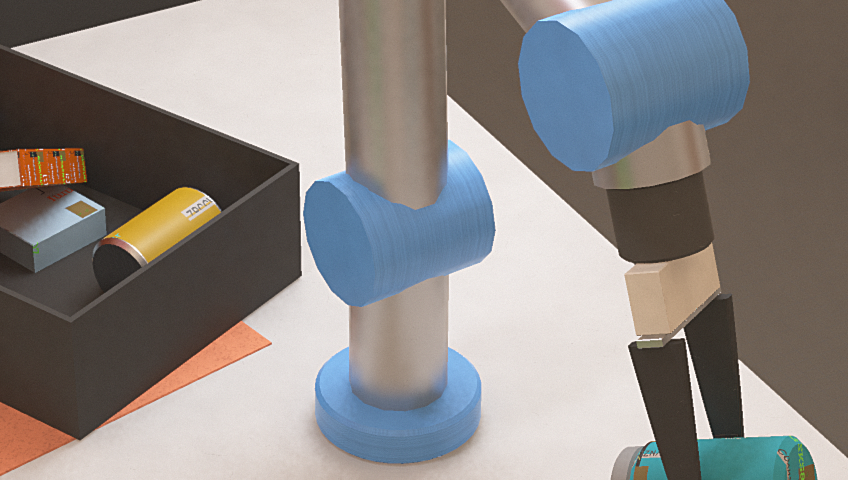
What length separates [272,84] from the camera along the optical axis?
8.992 feet

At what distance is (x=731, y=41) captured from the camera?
181.0 centimetres

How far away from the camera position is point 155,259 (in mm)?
2258

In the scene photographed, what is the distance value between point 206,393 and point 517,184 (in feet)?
1.42

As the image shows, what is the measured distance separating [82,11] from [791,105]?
4.351ft

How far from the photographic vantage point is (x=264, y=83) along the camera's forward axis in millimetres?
2742

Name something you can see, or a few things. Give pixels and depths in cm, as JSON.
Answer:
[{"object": "box", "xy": [48, 225], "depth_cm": 245.6}]

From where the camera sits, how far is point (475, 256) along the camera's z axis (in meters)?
2.17

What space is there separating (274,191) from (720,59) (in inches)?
25.81

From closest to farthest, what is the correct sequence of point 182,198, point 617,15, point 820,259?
point 617,15 < point 182,198 < point 820,259

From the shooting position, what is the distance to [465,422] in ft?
7.34

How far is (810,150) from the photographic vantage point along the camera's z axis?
12.554 feet

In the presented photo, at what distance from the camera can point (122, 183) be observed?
253.5 cm

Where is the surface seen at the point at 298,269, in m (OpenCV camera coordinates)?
(-0.113, 0.027, 2.444)

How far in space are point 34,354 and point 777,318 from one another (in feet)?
4.83

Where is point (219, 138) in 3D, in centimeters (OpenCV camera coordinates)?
(-18.3, -9.1, 242.5)

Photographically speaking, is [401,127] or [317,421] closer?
[401,127]

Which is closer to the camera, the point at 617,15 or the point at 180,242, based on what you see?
the point at 617,15
